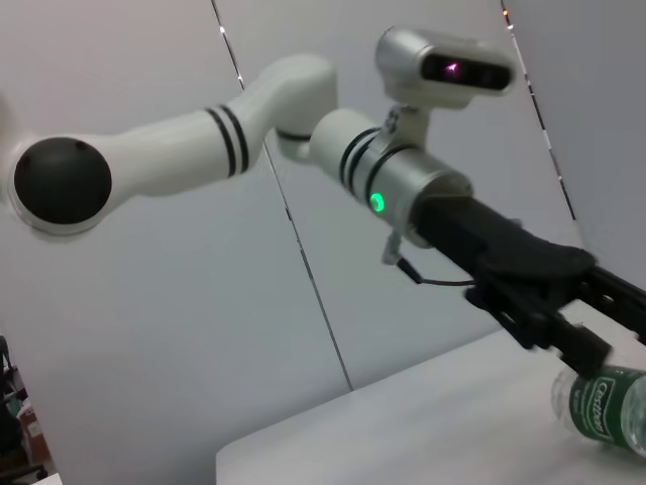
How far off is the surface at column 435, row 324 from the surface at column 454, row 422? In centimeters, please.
Just about 28.1 cm.
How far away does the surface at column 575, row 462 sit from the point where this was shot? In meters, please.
I'd say 0.474 m.
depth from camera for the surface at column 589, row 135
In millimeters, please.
Around 828 mm.
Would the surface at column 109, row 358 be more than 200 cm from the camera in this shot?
no
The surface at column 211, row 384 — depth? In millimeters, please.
The surface at column 211, row 384 sits about 841 mm away.
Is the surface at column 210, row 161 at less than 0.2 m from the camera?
no
